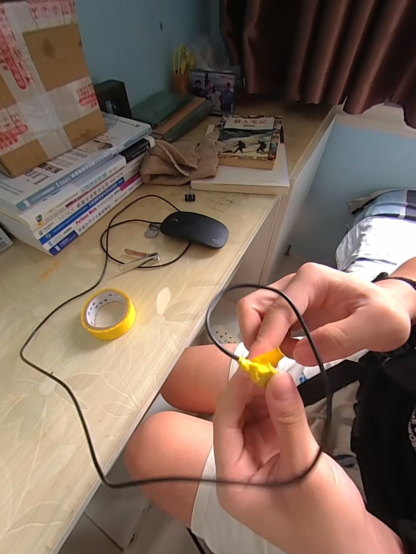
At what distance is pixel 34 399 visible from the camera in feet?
0.859

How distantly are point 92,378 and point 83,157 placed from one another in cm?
31.1

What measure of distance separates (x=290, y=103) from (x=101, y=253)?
0.658 meters

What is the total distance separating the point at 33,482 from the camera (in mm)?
222

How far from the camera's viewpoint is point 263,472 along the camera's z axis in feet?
0.492

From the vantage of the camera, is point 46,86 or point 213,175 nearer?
point 46,86

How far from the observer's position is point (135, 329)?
12.14 inches

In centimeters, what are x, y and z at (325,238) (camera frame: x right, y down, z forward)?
(56.9, -18.8, 118.1)

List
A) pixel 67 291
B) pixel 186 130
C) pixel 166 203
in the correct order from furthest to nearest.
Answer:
pixel 186 130 > pixel 166 203 > pixel 67 291

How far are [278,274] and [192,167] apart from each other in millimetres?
895

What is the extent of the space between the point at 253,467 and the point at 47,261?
38.1cm

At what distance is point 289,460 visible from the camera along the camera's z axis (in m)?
0.139

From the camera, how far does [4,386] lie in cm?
27.0

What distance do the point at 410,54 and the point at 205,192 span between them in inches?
24.20

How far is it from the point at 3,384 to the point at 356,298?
35.9 centimetres

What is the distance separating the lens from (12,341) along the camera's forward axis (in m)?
0.300

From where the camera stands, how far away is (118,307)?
0.325 metres

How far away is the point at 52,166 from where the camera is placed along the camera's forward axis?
34.9 centimetres

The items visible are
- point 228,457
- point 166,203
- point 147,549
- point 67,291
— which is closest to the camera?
point 228,457

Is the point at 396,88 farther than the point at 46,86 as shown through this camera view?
Yes

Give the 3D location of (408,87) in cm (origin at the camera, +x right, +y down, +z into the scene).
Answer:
(50.6, -47.8, 61.5)

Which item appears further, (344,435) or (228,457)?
(344,435)

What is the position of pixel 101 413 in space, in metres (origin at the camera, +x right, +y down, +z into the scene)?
(-0.111, 0.142, 0.255)
